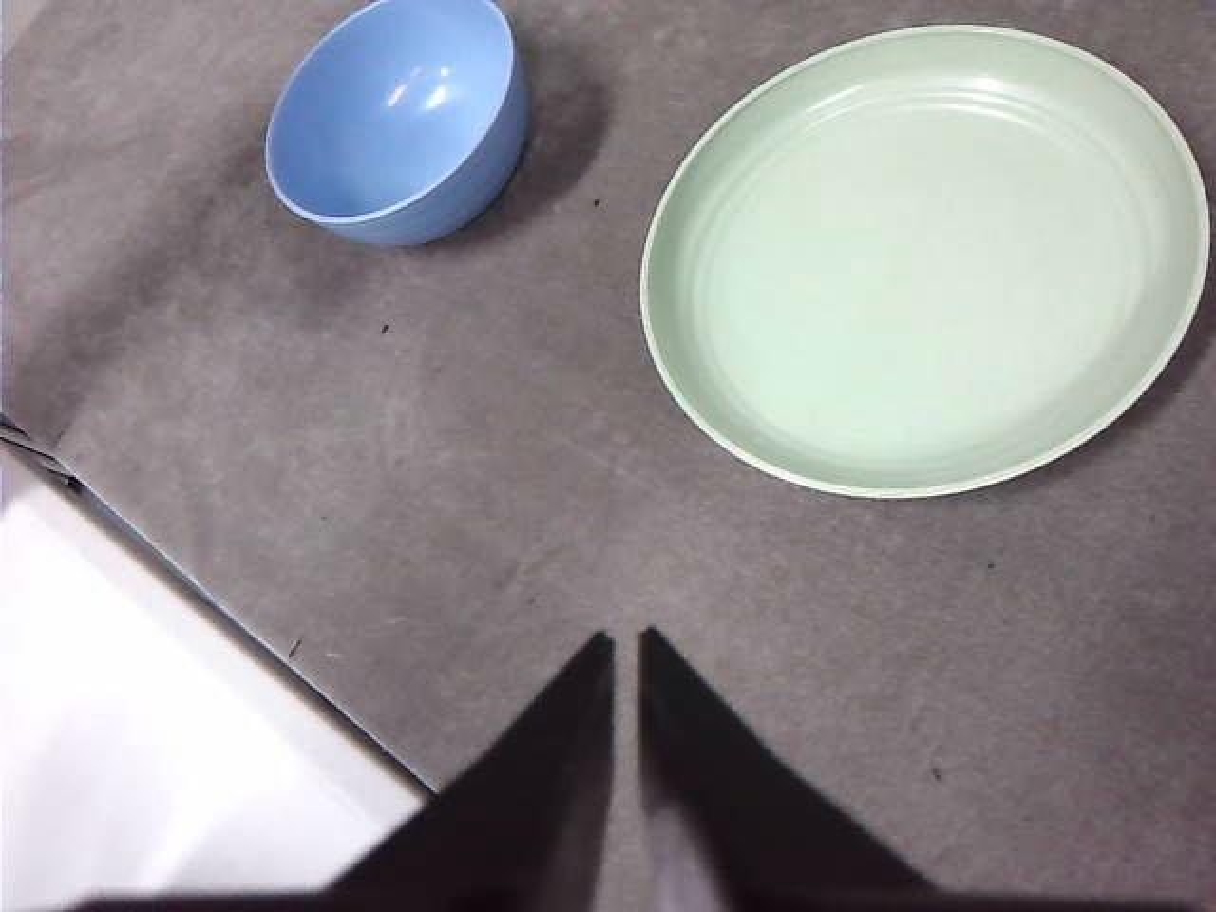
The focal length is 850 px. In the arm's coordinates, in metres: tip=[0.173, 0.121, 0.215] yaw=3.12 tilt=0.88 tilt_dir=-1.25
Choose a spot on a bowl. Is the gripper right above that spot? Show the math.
Bowl: pixel (398, 120)
Spot straight below the gripper: (845, 776)
Error right in the picture ≈ -0.198 m
Error up in the picture ≈ 0.338 m
Picture right, in the arm's axes = (cos(yaw), sin(yaw)) = (cos(3.12), sin(3.12)) = (-1.000, 0.022)
Picture up, in the arm's axes = (-sin(yaw), cos(yaw)) = (-0.022, -1.000)
Move = error right * picture right + error up * picture up = -0.198 * (-1.000, 0.022) + 0.338 * (-0.022, -1.000) = (0.191, -0.342) m
Goal = tip + move = (0.173, 0.121) + (0.191, -0.342) = (0.364, -0.221) m
Length of the move = sqrt(0.191^2 + (-0.342)^2) = 0.392 m
Lined up (within 0.02 m)? 0.392 >= 0.02, so no
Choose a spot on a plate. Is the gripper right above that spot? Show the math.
Plate: pixel (928, 257)
Spot straight below the gripper: (845, 776)
Error right in the picture ≈ 0.054 m
Error up in the picture ≈ 0.192 m
Picture right, in the arm's axes = (cos(yaw), sin(yaw)) = (cos(3.12), sin(3.12)) = (-1.000, 0.022)
Picture up, in the arm's axes = (-sin(yaw), cos(yaw)) = (-0.022, -1.000)
Move = error right * picture right + error up * picture up = 0.054 * (-1.000, 0.022) + 0.192 * (-0.022, -1.000) = (-0.058, -0.191) m
Goal = tip + move = (0.173, 0.121) + (-0.058, -0.191) = (0.115, -0.070) m
Length of the move = sqrt((-0.058)^2 + (-0.191)^2) = 0.200 m
Lined up (within 0.02 m)? 0.200 >= 0.02, so no
